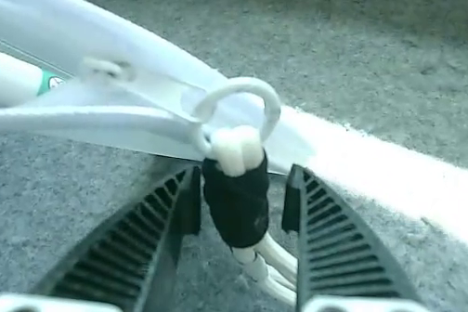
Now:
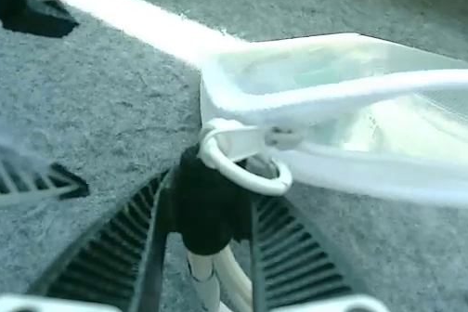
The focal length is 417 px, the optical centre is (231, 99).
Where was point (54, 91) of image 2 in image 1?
hidden
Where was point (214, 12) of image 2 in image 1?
[333, 101]
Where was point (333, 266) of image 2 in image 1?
on the gripper
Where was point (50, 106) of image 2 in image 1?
hidden
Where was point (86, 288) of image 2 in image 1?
on the gripper
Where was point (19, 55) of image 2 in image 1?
[133, 167]
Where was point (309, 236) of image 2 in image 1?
on the gripper
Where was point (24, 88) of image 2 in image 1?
hidden
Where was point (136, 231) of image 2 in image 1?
on the gripper
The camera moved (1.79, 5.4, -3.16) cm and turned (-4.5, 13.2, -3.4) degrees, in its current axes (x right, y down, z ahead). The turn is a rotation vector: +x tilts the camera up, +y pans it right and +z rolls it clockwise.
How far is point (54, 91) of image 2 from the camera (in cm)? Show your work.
Match in image 1: hidden, so can't triangulate
Depth ≈ 29.6 cm
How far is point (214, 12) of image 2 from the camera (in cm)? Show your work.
Match in image 1: (333, 101)
Lens distortion: small
With the camera's turn undone = (333, 101) rotated by (4.5, -13.2, 3.4) degrees = (236, 72)
Shift in y = 72 - 12 = 60 px
Pixels from centre = 72 - 99 = -27 px
Depth = (focal length × move down - pixels from centre × move ahead) / shift = (417 × 5.4 - (-27) × (-3.16)) / 60 = (2251.8 - 85.32) / 60 = 2166.48 / 60 = 36.1 cm
